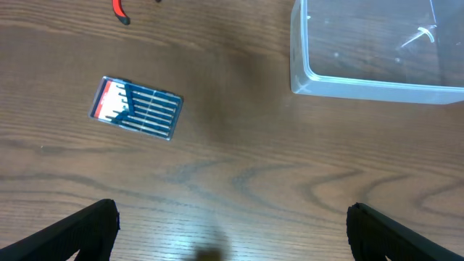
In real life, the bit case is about 13.6 centimeters long.
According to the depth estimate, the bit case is 37.3 centimeters from the camera.
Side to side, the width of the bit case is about 7.3 centimeters.
